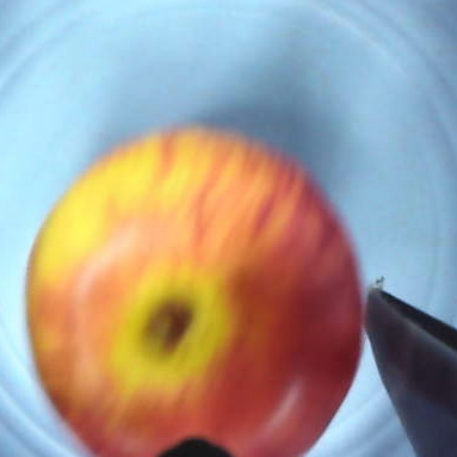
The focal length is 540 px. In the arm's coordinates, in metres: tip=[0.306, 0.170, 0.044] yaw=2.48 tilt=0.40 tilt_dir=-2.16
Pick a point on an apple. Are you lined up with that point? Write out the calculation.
Apple: at (195, 297)
Going straight down, the gripper lands at: (186, 301)
Gap right in the picture: about 0.002 m
Gap up in the picture: about 0.005 m
Picture right, in the arm's axes = (cos(yaw), sin(yaw)) = (cos(2.48), sin(2.48)) = (-0.789, 0.614)
Picture up, in the arm's axes = (-sin(yaw), cos(yaw)) = (-0.614, -0.789)
Move = gap right * picture right + gap up * picture up = 0.002 * (-0.789, 0.614) + 0.005 * (-0.614, -0.789) = (-0.005, -0.003) m
Target = tip + move = (0.306, 0.170) + (-0.005, -0.003) = (0.301, 0.167) m
Length of the move = sqrt((-0.005)^2 + (-0.003)^2) = 0.006 m
Lined up (within 0.02 m)? 0.006 < 0.02, so yes
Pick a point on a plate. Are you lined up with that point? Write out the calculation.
Plate: at (190, 20)
Going straight down, the gripper lands at: (186, 301)
Gap right in the picture: about -0.001 m
Gap up in the picture: about 0.081 m
Picture right, in the arm's axes = (cos(yaw), sin(yaw)) = (cos(2.48), sin(2.48)) = (-0.789, 0.614)
Picture up, in the arm's axes = (-sin(yaw), cos(yaw)) = (-0.614, -0.789)
Move = gap right * picture right + gap up * picture up = -0.001 * (-0.789, 0.614) + 0.081 * (-0.614, -0.789) = (-0.049, -0.065) m
Target = tip + move = (0.306, 0.170) + (-0.049, -0.065) = (0.257, 0.105) m
Length of the move = sqrt((-0.049)^2 + (-0.065)^2) = 0.081 m
Lined up (within 0.02 m)? 0.081 >= 0.02, so no
